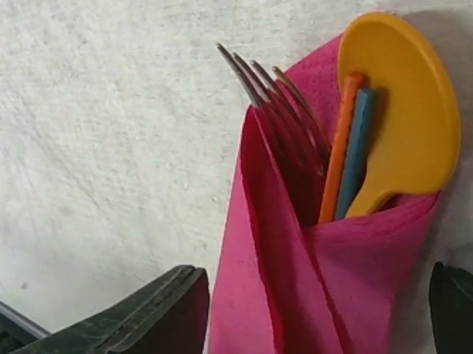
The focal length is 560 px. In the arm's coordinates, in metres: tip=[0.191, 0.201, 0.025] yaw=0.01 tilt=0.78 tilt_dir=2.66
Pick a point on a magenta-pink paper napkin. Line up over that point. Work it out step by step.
Magenta-pink paper napkin: at (305, 293)
Going straight down, the gripper lands at: (311, 269)
Gap right in the picture ≈ -0.002 m
Gap up in the picture ≈ -0.009 m
Picture right, in the arm's axes = (cos(yaw), sin(yaw)) = (cos(0.01), sin(0.01)) = (1.000, 0.010)
Picture up, in the arm's axes = (-sin(yaw), cos(yaw)) = (-0.010, 1.000)
Move = gap right × picture right + gap up × picture up = -0.002 × (1.000, 0.010) + (-0.009) × (-0.010, 1.000) = (-0.002, -0.009) m
New position = tip + move = (0.191, 0.201) + (-0.002, -0.009) = (0.189, 0.192) m
Length of the move = √((-0.002)² + (-0.009)²) = 0.009 m
Lined up before moving (within 0.02 m)? 0.009 < 0.02, so yes
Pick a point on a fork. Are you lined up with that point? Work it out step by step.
Fork: at (299, 135)
Going straight down, the gripper lands at: (311, 269)
Gap right in the picture ≈ -0.015 m
Gap up in the picture ≈ 0.030 m
Picture right, in the arm's axes = (cos(yaw), sin(yaw)) = (cos(0.01), sin(0.01)) = (1.000, 0.010)
Picture up, in the arm's axes = (-sin(yaw), cos(yaw)) = (-0.010, 1.000)
Move = gap right × picture right + gap up × picture up = -0.015 × (1.000, 0.010) + 0.030 × (-0.010, 1.000) = (-0.015, 0.030) m
New position = tip + move = (0.191, 0.201) + (-0.015, 0.030) = (0.176, 0.231) m
Length of the move = √((-0.015)² + 0.030²) = 0.034 m
Lined up (within 0.02 m)? 0.034 ≥ 0.02, so no
